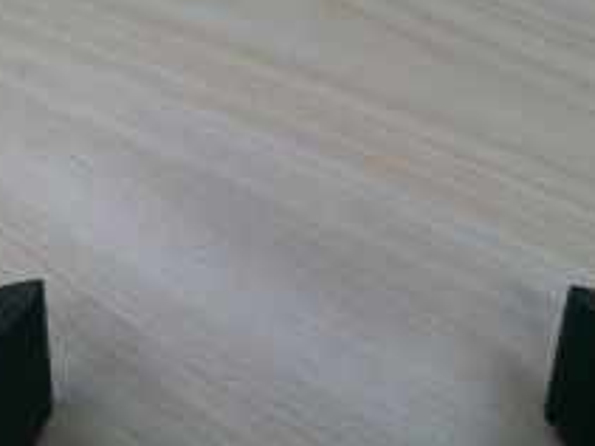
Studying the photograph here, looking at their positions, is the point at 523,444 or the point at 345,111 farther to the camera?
the point at 345,111

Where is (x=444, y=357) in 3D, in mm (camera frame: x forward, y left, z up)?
(109, -25, -24)

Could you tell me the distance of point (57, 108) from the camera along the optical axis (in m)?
0.13

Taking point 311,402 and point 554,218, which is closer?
point 311,402

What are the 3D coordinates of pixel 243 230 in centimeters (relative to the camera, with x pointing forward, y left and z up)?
(12.0, 1.1, -0.2)

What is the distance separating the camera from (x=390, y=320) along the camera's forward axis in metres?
0.11

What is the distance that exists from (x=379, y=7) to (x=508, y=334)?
87 mm

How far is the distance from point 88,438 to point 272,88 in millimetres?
84

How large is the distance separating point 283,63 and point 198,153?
0.03m

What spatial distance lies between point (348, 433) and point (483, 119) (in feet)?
0.25

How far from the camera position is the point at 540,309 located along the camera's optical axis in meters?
0.12

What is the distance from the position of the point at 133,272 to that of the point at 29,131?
4.3 centimetres

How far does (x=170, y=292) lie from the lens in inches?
4.39

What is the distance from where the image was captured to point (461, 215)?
0.411 feet

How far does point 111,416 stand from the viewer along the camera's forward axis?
9.9 cm

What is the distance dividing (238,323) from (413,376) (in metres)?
0.03

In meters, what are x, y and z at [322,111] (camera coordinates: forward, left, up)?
(0.137, -0.005, 0.024)

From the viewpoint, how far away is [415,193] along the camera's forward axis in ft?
0.42

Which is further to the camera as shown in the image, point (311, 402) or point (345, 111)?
point (345, 111)

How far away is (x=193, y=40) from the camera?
14.7 cm

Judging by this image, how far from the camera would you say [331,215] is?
12.3cm
